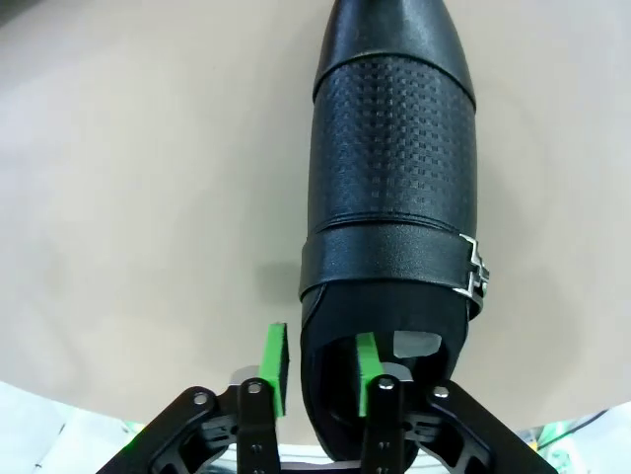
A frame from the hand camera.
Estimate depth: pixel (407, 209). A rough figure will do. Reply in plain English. Somewhere near 131 mm.
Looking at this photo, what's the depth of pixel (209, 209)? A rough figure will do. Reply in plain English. Looks like 215 mm.
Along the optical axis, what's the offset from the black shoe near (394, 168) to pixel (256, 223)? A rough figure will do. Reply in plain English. Pixel (256, 223) is farther by 82 mm.
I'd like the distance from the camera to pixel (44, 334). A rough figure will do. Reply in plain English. Around 269 mm.
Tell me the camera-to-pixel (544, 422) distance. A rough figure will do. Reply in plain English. Depth: 248 mm.
